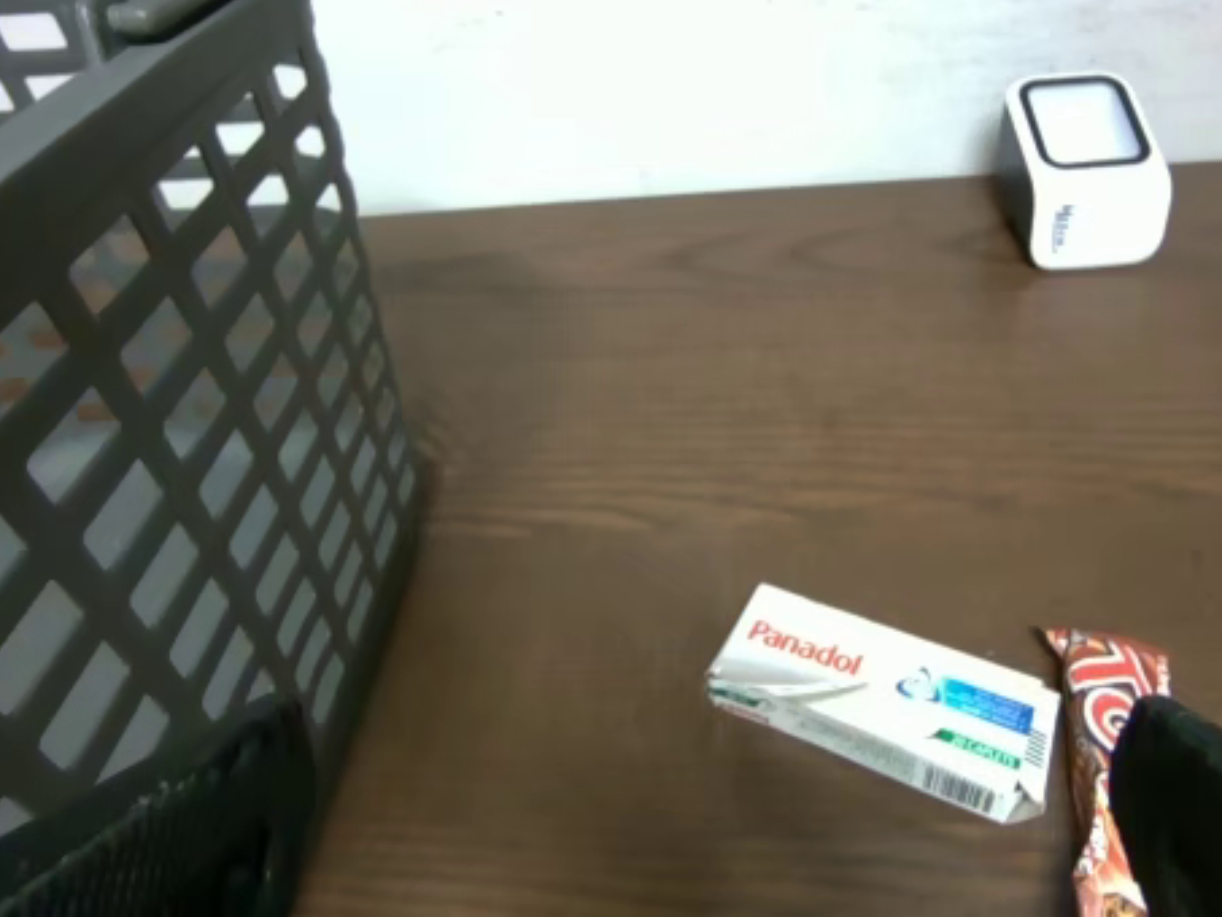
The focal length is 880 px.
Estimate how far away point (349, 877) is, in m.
0.318
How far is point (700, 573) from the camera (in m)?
0.414
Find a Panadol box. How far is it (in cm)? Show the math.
Location: (915, 710)
Edges: (732, 633), (1047, 763)
Apparent span = √((1047 − 732)² + (763 − 633)²) = 341 px
Actual span ≈ 12.6 cm
Depth = focal length × actual span / apparent span = 880 × 12.6 / 341 = 32.5 cm
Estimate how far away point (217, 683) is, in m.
0.244
